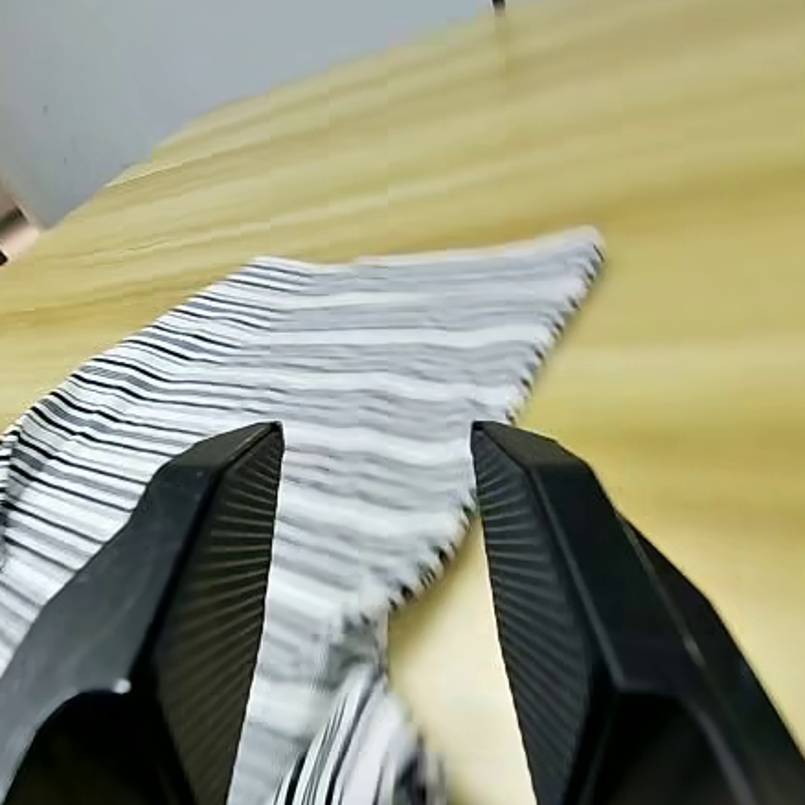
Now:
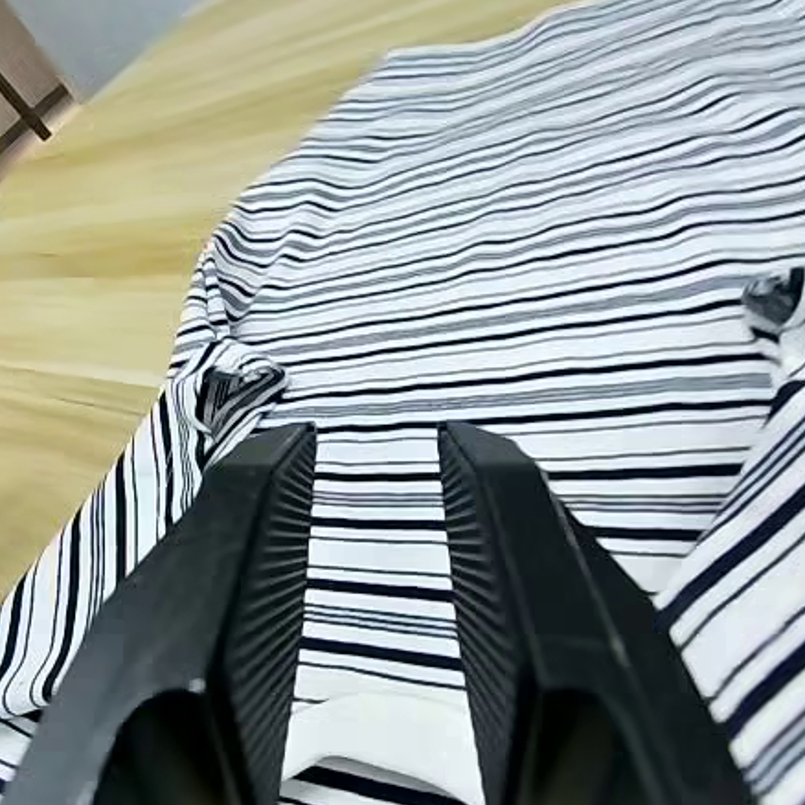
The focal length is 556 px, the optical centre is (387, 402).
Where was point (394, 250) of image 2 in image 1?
hidden
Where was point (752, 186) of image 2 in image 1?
hidden
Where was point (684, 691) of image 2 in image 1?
on the gripper
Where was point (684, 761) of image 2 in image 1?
on the gripper
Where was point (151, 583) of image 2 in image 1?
on the gripper
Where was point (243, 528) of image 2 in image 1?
on the gripper
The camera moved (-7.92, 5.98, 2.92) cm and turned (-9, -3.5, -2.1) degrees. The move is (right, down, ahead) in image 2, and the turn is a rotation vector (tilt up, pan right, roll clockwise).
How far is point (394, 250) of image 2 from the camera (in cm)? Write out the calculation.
In image 1: hidden, so can't triangulate
Depth ~ 26.6 cm
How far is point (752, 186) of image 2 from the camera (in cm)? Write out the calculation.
In image 1: hidden, so can't triangulate
Depth ~ 19.5 cm
